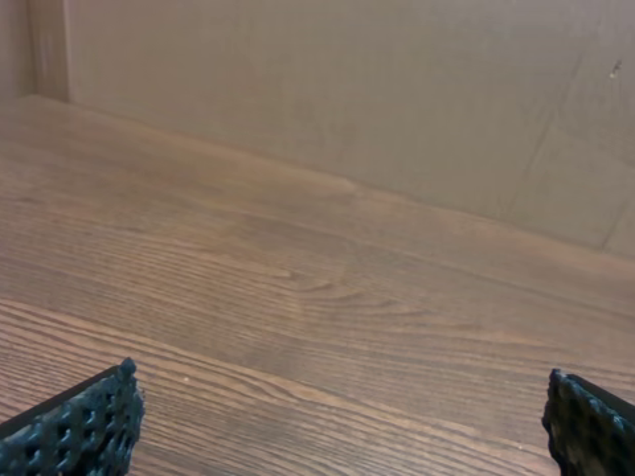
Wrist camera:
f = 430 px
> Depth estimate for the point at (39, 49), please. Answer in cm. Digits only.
64.7
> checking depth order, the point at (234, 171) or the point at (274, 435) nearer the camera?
point at (274, 435)
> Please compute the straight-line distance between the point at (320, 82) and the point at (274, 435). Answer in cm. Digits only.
45.4
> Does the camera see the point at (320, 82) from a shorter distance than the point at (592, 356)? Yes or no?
No
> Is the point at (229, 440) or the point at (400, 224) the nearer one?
point at (229, 440)
